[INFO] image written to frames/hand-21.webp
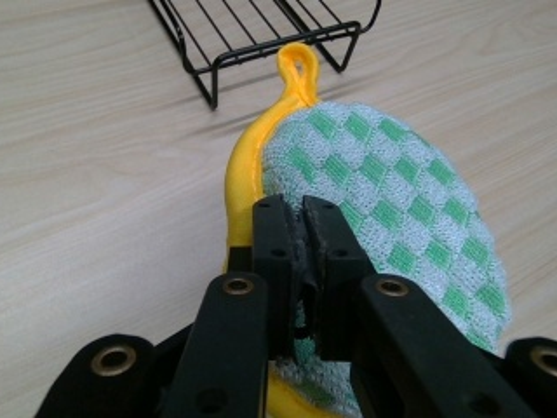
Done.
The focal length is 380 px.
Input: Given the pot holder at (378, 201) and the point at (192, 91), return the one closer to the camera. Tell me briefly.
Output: The nearer one is the pot holder at (378, 201).
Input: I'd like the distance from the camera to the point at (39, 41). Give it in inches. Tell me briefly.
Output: 10.3 inches from the camera.
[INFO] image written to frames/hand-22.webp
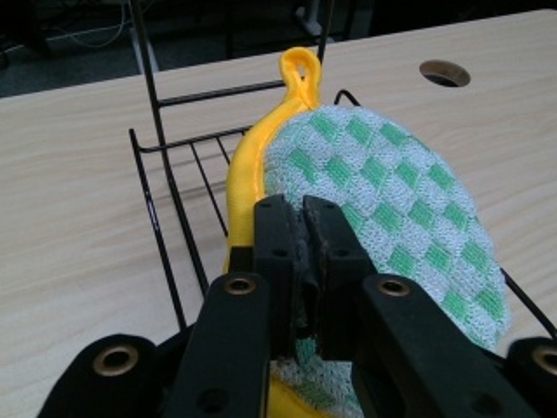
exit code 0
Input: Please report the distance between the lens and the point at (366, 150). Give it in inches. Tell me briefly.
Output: The point at (366, 150) sits about 6.1 inches away.
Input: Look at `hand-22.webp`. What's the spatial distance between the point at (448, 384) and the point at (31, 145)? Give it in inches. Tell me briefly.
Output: About 12.3 inches, straight-line.
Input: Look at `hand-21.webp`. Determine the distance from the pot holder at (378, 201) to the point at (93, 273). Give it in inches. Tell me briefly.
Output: Just about 5.7 inches.
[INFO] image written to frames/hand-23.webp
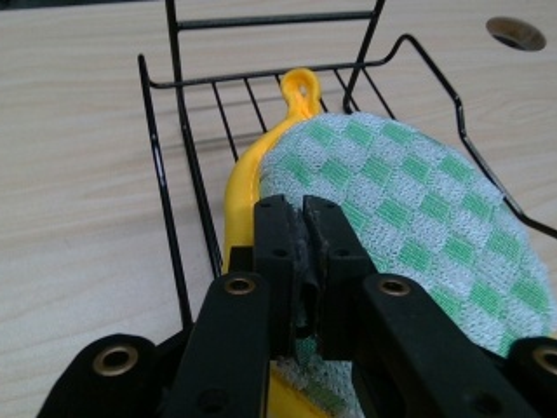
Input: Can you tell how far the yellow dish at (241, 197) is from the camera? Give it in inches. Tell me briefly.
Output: The camera is 5.1 inches from the yellow dish at (241, 197).
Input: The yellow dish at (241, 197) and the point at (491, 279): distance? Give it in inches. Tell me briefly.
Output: approx 3.4 inches
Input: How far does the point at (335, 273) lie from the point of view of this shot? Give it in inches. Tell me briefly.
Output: About 3.2 inches from the camera.
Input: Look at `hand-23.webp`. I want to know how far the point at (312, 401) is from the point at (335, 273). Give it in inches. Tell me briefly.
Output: Straight line: 1.4 inches.
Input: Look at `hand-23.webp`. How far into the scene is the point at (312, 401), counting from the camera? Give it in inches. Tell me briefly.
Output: About 3.6 inches.
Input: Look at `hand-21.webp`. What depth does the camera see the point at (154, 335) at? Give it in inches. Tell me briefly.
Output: The depth is 7.1 inches.
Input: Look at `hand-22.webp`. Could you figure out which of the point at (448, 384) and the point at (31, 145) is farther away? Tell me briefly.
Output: The point at (31, 145) is further away.
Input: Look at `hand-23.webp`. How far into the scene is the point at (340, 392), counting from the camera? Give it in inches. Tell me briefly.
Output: About 3.6 inches from the camera.
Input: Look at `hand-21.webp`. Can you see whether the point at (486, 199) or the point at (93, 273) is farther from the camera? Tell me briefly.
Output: The point at (486, 199) is the farther one.
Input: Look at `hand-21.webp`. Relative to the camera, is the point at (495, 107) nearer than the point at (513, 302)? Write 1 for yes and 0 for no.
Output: 0
